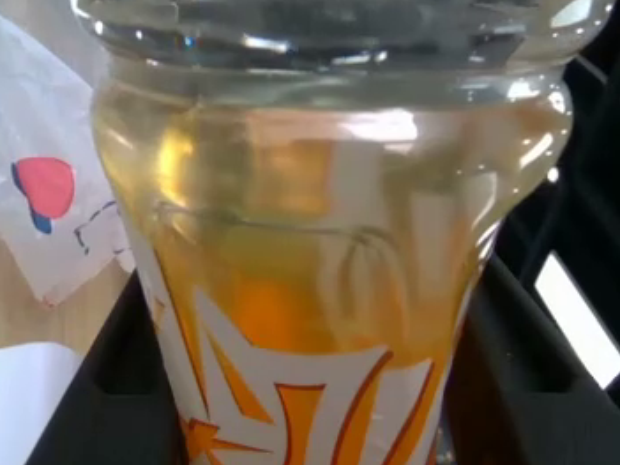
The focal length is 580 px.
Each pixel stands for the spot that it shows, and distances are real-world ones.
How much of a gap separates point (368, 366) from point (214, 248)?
26mm

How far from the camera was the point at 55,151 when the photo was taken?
0.224m

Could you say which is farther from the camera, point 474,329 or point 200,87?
point 474,329

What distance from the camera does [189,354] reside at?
0.252 ft

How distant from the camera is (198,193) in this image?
66mm

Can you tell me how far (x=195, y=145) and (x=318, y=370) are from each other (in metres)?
0.032

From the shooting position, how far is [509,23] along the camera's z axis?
66 millimetres

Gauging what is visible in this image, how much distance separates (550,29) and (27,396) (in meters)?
0.129

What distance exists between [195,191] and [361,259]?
0.81 inches

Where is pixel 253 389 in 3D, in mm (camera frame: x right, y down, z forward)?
(-8, 21, 76)

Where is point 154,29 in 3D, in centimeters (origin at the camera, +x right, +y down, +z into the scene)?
(-1.8, -2.3, 6.6)

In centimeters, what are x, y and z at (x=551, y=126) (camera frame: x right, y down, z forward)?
(3.0, -1.3, 7.4)

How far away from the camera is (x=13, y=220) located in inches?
8.51

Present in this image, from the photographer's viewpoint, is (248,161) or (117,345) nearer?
(248,161)

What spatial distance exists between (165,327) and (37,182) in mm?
169

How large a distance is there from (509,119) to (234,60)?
3.2cm

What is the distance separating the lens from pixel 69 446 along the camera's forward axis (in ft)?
0.239

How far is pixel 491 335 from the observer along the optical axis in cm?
9.3

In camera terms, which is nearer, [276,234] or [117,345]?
[276,234]

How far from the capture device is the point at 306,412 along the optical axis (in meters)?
0.078

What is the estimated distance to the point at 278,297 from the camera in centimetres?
7.0
